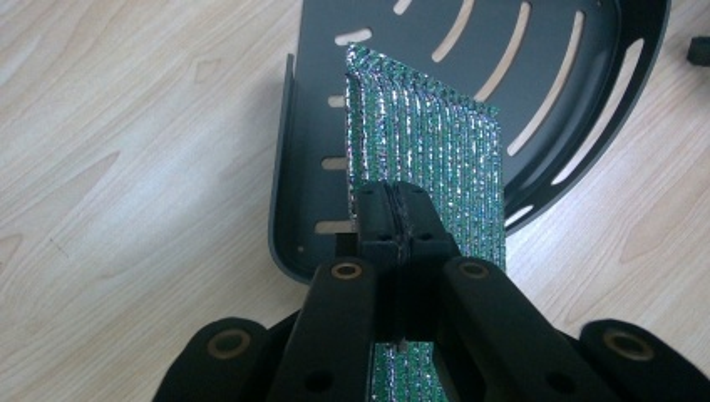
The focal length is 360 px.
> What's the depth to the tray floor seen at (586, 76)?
250 millimetres
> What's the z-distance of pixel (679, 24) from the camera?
262 millimetres
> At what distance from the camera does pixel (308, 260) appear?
225 millimetres
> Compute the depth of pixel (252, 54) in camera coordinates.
230 millimetres
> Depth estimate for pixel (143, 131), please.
221 millimetres
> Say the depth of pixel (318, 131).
230 millimetres
